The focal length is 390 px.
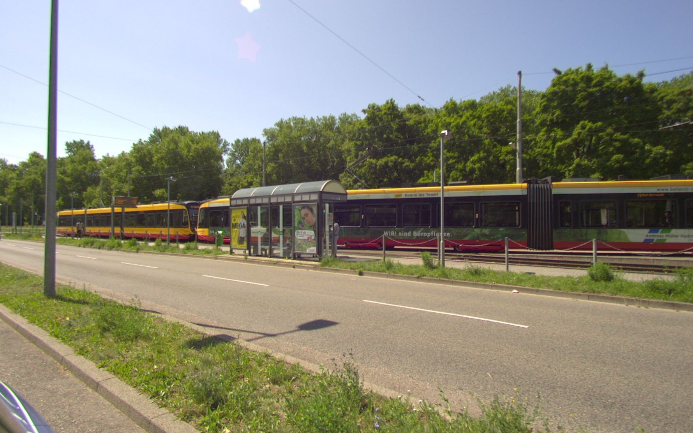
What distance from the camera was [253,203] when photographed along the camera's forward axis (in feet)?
54.3

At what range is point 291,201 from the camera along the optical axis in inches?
593

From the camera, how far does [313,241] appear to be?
1423 centimetres

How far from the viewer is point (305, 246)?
1446 centimetres

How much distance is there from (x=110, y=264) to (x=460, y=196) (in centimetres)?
1588

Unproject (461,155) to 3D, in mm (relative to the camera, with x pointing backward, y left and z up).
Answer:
(-38805, -11273, 5828)

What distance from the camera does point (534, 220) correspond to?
18317 mm

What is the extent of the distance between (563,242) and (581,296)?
1057 centimetres

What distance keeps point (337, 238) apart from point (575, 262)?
378 inches

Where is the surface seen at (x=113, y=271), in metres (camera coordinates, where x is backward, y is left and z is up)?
(-12.55, 7.73, -1.77)

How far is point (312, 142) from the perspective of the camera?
79.1 metres

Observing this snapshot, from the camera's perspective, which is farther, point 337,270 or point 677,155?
point 677,155

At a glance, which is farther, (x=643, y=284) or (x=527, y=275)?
(x=527, y=275)

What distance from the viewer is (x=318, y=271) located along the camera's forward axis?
43.4 feet

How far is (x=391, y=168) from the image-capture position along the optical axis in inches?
1658

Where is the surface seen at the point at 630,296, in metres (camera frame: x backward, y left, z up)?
(-8.07, -5.69, -1.56)

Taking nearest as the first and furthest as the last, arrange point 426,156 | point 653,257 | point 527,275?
1. point 527,275
2. point 653,257
3. point 426,156

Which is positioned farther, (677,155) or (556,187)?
(677,155)

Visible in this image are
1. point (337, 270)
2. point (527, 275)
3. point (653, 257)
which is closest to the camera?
point (527, 275)

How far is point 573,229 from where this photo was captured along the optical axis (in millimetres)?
17877

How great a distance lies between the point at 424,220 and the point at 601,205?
28.1 ft

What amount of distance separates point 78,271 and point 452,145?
3790 cm

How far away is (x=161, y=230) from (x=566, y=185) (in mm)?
30665
